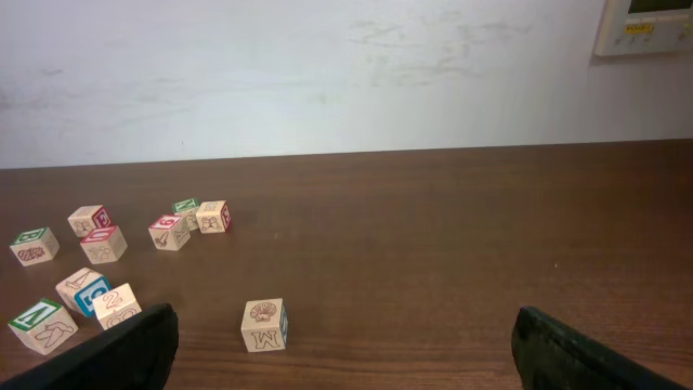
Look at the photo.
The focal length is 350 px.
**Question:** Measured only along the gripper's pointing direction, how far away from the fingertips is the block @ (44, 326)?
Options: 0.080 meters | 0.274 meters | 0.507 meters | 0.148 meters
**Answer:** 0.148 meters

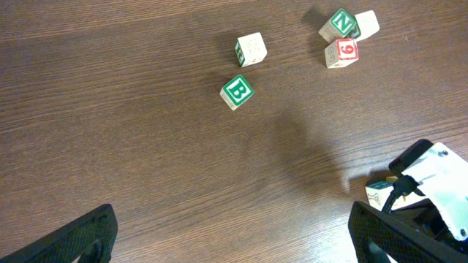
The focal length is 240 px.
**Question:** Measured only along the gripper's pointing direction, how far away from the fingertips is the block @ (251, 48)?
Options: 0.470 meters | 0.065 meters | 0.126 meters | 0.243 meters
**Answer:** 0.243 meters

